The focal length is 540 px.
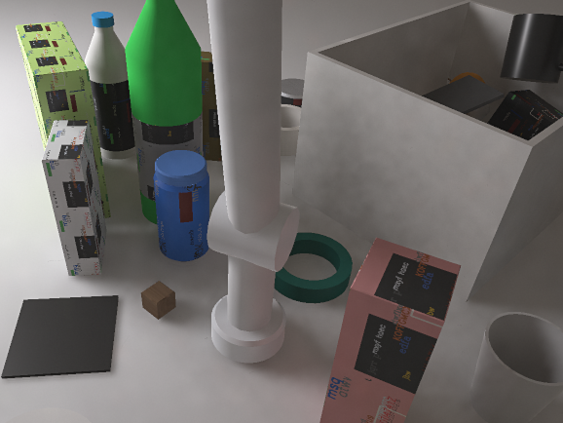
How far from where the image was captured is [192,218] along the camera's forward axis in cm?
64.8

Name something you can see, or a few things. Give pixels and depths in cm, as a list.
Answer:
- box (75, 196): 58.8 cm
- block (158, 299): 60.0 cm
- tile (465, 95): 80.3 cm

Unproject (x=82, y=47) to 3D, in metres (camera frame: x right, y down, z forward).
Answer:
(-0.450, -0.370, 1.230)

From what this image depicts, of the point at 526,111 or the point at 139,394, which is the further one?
the point at 526,111

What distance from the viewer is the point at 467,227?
24.90 inches

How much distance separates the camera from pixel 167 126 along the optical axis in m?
0.655

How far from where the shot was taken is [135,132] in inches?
26.76

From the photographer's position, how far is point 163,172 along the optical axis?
0.616 metres

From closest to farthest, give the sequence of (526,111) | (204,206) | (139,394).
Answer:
(139,394)
(204,206)
(526,111)

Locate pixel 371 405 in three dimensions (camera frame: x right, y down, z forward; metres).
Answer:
(0.079, 0.170, 0.469)

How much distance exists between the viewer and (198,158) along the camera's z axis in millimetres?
645

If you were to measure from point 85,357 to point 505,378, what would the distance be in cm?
41.4

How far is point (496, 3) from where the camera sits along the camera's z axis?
174.2 centimetres

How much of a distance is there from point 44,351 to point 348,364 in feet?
1.069

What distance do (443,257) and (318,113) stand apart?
0.247 meters

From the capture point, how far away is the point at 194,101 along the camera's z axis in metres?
0.659

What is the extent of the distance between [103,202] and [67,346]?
229 mm
